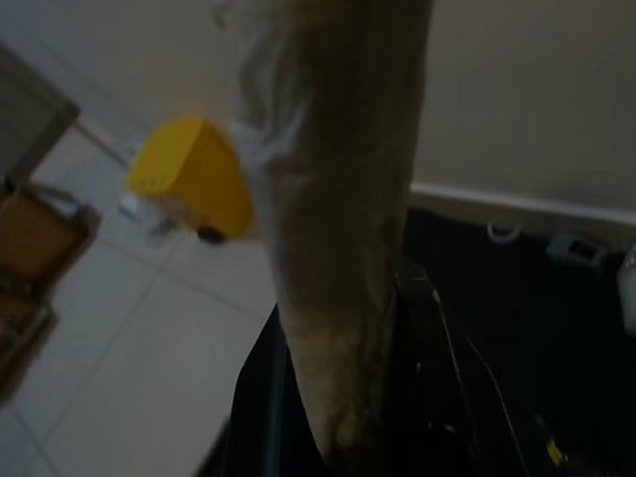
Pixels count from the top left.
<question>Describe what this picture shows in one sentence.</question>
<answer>A dim, blurry view of a room, with a long off-white, stained-looking object hanging down in front of the camera, a yellow container on a pale tiled floor near a wall, brown items at the left and a dark area at the right.</answer>
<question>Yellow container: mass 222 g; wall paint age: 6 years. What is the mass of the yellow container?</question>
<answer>222 g</answer>
<question>Please report the distance between the lens and the surface at column 498, row 208.</question>
<answer>79.9 centimetres, roughly.</answer>
<question>Distance of the surface at column 256, row 401 from the lens?</question>
<answer>6.5 centimetres or so.</answer>
<question>Say the depth of the spot at column 342, row 294.</question>
<answer>The depth is 6.2 centimetres.</answer>
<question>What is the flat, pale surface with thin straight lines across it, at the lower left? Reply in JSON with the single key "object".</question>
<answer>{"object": "tiled floor"}</answer>
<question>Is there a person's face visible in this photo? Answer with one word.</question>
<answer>No</answer>
<question>Of the surface at column 551, row 471 and the surface at column 325, row 203, is the latter farther from the camera?</question>
<answer>No.</answer>
